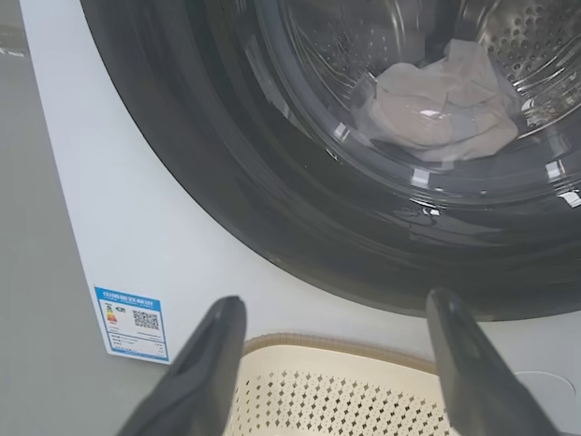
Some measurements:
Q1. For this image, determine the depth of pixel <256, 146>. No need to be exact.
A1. about 303 mm

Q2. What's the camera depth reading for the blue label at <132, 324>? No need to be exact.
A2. about 470 mm

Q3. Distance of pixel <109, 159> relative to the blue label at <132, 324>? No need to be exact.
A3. about 189 mm

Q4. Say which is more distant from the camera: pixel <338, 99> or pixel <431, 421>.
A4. pixel <431, 421>

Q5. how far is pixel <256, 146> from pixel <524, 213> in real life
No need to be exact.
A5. about 193 mm

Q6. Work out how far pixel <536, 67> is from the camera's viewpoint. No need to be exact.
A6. about 320 mm

